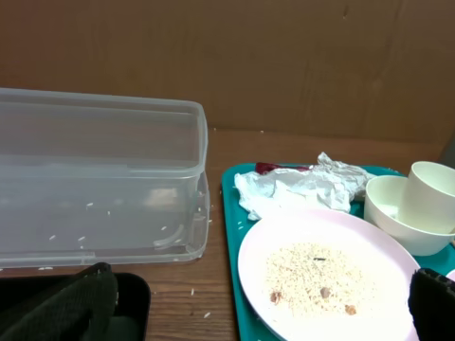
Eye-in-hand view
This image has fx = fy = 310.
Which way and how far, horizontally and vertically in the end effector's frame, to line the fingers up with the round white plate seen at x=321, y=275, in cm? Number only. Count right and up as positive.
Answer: [5.8, -15.7]
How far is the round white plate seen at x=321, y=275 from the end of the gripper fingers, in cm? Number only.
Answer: 23.2
